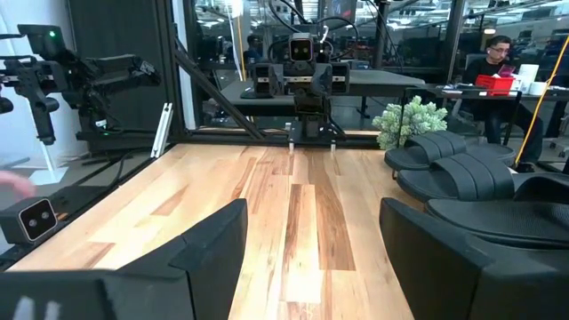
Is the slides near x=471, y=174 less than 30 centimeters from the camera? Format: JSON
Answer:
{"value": false}
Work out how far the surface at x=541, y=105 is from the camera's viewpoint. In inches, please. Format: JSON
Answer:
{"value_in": 91.8}
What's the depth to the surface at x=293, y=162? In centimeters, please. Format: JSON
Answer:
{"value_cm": 66.5}
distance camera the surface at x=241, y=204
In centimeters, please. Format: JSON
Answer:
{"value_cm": 10.0}
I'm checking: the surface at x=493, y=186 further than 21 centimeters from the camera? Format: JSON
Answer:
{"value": true}
